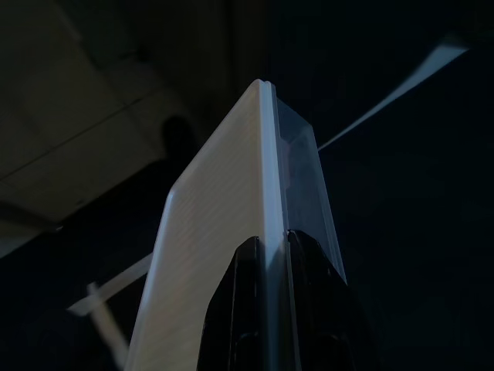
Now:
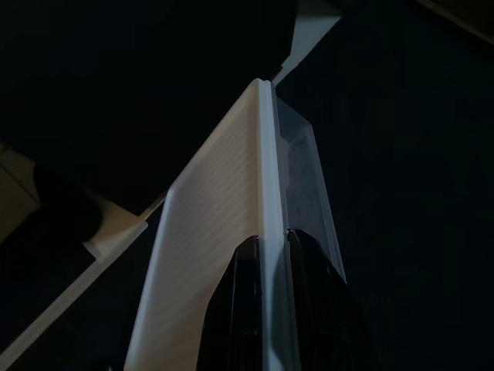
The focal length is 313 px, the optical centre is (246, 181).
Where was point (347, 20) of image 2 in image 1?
[471, 54]
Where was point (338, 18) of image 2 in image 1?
[462, 50]
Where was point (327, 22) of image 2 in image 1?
[451, 51]
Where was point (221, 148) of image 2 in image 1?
moved
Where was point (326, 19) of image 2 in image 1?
[450, 49]
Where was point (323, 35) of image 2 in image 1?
[445, 63]
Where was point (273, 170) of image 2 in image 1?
moved
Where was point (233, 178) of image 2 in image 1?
moved
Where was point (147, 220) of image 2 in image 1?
hidden
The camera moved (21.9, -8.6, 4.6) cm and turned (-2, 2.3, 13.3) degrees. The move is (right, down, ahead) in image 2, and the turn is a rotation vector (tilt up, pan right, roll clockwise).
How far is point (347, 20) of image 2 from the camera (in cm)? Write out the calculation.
Same point in image 1: (471, 54)
Lens distortion: small
With the camera's turn undone = (471, 54) rotated by (2, -2.3, -13.3) degrees = (421, -2)
Disparity in x = 421 - 347 = 74 px
Pixels from centre = 421 - 246 = 175 px
Depth = (focal length × move right - pixels from centre × move ahead) / disparity = (313 × 21.9 - 175 × 4.6) / 74 = (6854.7 - 805) / 74 = 6049.7 / 74 = 81.8 cm
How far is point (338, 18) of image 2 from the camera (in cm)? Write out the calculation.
Same point in image 1: (462, 50)
Lens distortion: small
With the camera's turn undone = (462, 50) rotated by (2, -2.3, -13.3) degrees = (411, -4)
Disparity in x = 411 - 338 = 73 px
Pixels from centre = 411 - 246 = 165 px
Depth = (focal length × move right - pixels from centre × move ahead) / disparity = (313 × 21.9 - 165 × 4.6) / 73 = (6854.7 - 759) / 73 = 6095.7 / 73 = 83.5 cm
